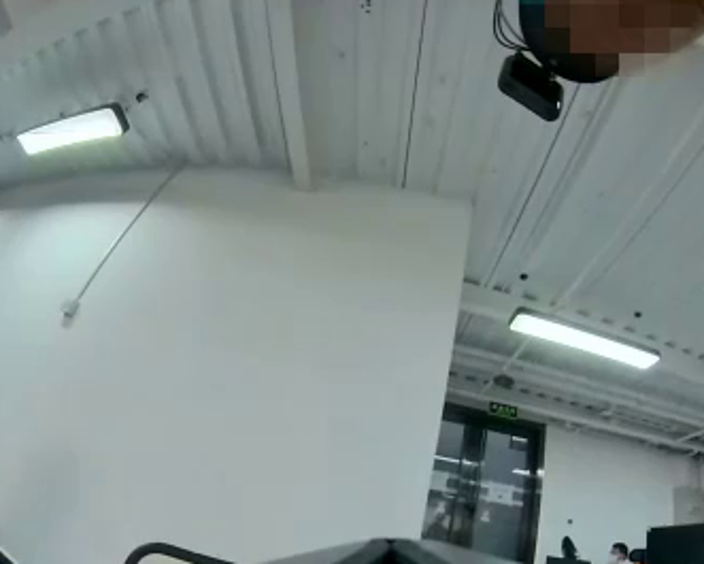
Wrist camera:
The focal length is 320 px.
Measure how much further back the surface at (617, 505) is relative to the surface at (664, 209). Tell me briefly.

Roughly 1.25 meters.

I want the depth gap: how far behind the surface at (392, 371) is the surface at (526, 496)? Tell me briefly.

The surface at (526, 496) sits 1.75 meters further back.

I need the actual distance from the surface at (392, 371) to the surface at (617, 505), not the on-screen one. Tell me briefly.

They're about 4.36 meters apart.

What is the Euclidean distance between the surface at (415, 154) and the surface at (526, 496)? Tell me briefly.

Roughly 3.90 meters in a straight line.

If I'm looking through this camera, how far away is the surface at (226, 167)? Tell me briefly.

The surface at (226, 167) sits about 2.12 meters away.

How far from the camera would you say the surface at (415, 154) is? Tell me briefly.

Approximately 1.78 meters.

Tell me the distance from the viewpoint to the surface at (247, 194). Tell me briefly.

It's roughly 1.91 meters from the lens.

Please give distance of the surface at (226, 167) from the surface at (664, 209). Tell me briefly.

About 2.63 meters.

